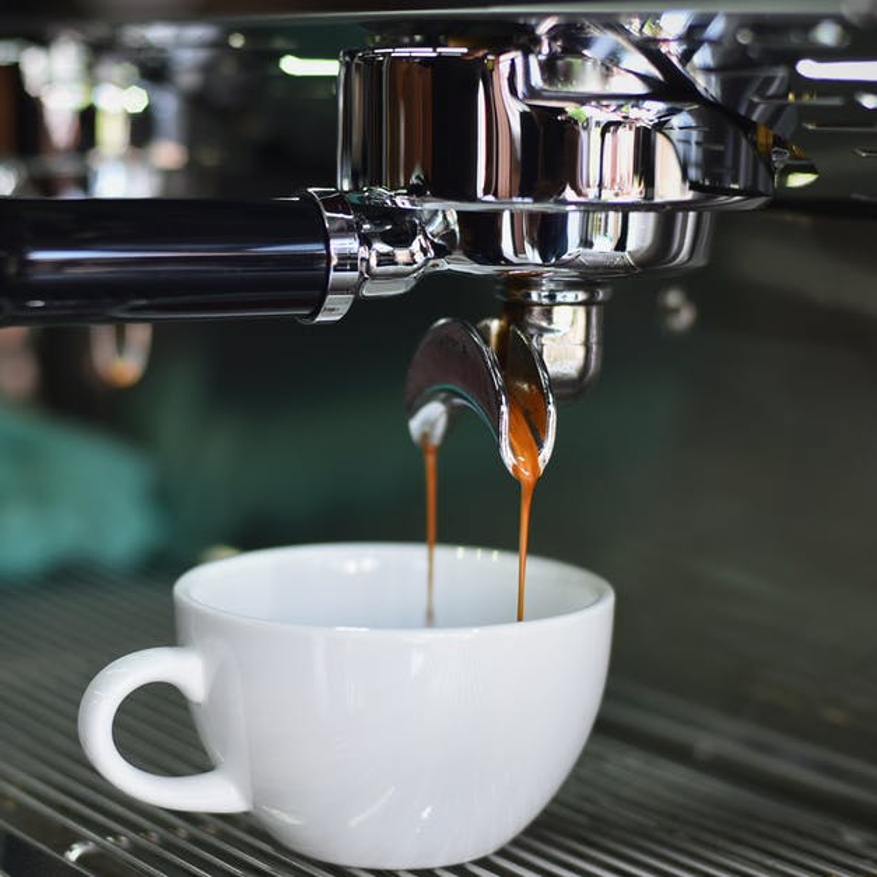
the cup handle at x=118, y=767 grasp width: 2.7 cm
the cup handle at x=118, y=767 distance to camera: 52.9 cm
estimated 3D distance, the chrome spout at x=479, y=385 to the white ceramic cup at x=372, y=695: 6.7 cm
